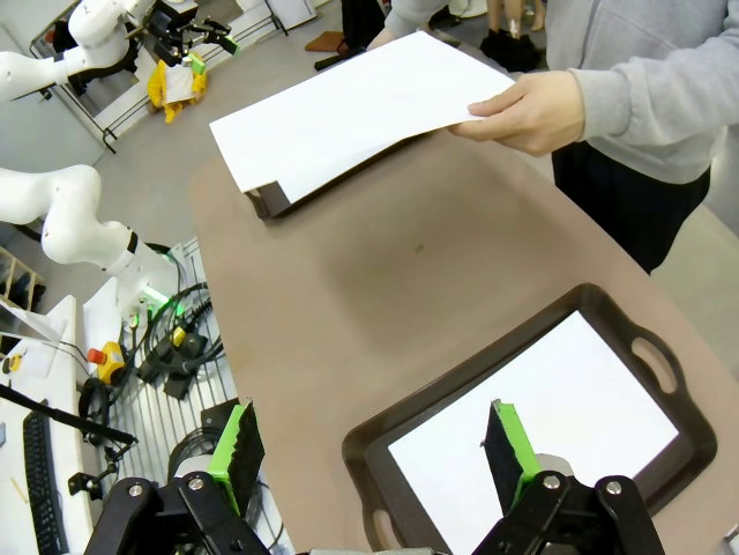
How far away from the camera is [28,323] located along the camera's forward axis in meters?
0.88

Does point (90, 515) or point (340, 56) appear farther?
point (340, 56)

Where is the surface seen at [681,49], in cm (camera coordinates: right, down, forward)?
(39.4, -30.2, 35.3)

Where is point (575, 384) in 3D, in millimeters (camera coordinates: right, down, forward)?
(250, 116, 457)

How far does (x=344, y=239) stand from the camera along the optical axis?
2.282 feet

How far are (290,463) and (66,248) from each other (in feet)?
1.96

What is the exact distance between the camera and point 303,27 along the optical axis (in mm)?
3465

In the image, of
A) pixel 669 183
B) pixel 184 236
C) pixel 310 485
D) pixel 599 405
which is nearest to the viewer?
pixel 599 405

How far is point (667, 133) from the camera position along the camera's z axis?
0.35 metres

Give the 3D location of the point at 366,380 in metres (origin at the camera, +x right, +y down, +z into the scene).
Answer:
(-0.005, 0.125, 0.559)

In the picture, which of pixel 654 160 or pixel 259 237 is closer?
pixel 654 160

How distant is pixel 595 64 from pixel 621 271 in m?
0.31

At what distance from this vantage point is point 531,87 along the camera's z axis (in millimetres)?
353

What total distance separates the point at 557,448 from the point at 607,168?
502 mm

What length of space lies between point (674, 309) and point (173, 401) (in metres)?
0.94

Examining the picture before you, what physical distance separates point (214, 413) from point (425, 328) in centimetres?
47.6

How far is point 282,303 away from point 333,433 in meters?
0.24

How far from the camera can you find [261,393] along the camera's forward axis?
0.60 meters

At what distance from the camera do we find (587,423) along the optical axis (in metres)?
0.43

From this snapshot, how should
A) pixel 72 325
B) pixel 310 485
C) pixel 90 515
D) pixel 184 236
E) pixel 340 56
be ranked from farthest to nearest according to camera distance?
pixel 340 56 → pixel 184 236 → pixel 72 325 → pixel 90 515 → pixel 310 485

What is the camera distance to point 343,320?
618mm

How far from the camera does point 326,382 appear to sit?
1.894ft

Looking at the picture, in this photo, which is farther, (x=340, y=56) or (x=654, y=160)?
(x=340, y=56)
